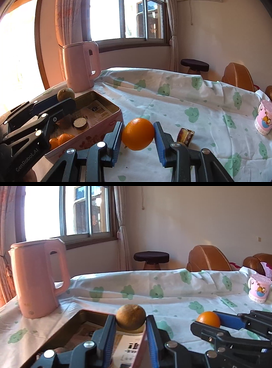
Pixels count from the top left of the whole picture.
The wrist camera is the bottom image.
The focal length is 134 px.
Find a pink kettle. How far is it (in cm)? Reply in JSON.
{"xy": [38, 278], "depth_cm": 30.1}
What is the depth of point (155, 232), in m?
2.35
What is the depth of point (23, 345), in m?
0.20
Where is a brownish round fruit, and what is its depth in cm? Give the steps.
Pixel: (131, 317)
Edges: (115, 316), (145, 319)
Size in pixels = √((145 - 115)² + (319 - 316)²) = 30 px
Actual size ≈ 2.6 cm
Distance from the camera = focal length · actual size / size in pixels = 134 · 2.6 / 30 = 11.6 cm
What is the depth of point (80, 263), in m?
1.51
